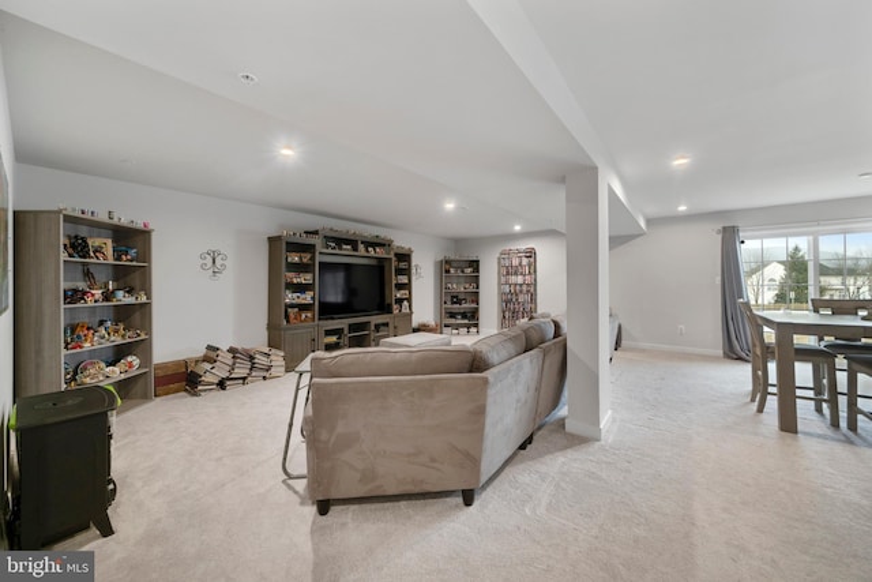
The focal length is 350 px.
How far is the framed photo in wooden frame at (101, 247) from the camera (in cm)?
328.1
